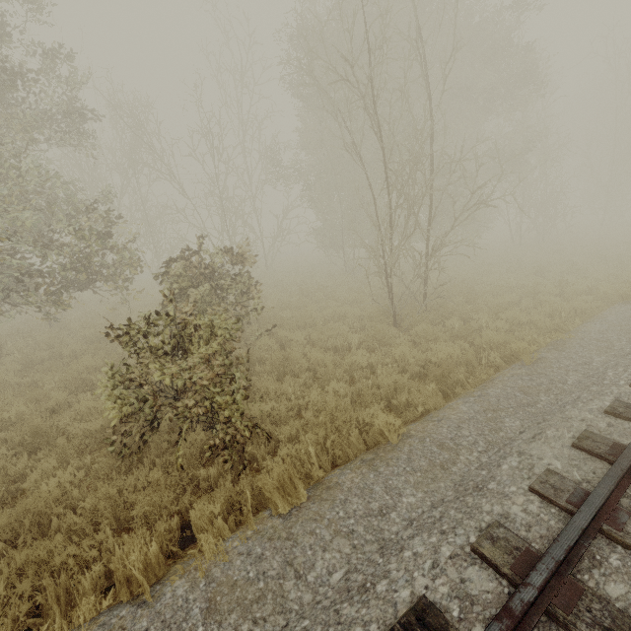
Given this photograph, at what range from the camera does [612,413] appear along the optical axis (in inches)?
161

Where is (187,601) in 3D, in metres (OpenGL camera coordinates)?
(-1.08, -2.43, -2.68)

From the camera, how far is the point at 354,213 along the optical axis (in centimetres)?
1636

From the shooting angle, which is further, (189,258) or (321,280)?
(321,280)

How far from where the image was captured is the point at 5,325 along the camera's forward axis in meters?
13.8

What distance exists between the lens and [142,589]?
279 cm

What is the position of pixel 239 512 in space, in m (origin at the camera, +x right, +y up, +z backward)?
(-0.95, -2.44, -3.92)

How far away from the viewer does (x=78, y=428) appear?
5.51m

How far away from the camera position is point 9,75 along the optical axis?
317 inches

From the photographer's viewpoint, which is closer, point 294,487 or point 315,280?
point 294,487

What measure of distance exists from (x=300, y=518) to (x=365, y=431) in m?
2.09

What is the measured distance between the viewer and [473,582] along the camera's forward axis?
8.08 ft

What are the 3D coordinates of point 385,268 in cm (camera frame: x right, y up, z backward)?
(217, 144, -973)

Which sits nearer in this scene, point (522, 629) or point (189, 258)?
point (522, 629)

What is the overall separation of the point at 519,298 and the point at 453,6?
16.5 metres

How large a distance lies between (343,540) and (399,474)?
3.42ft

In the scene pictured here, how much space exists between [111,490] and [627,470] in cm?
570

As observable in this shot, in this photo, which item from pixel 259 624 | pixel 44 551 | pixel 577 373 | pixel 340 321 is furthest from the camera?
pixel 340 321

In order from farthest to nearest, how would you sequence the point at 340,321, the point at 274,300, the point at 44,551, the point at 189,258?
the point at 274,300 → the point at 340,321 → the point at 189,258 → the point at 44,551

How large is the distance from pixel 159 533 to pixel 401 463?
285 cm

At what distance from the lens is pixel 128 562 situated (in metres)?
3.16

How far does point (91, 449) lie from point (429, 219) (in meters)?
10.00

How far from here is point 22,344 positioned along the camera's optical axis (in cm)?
1062
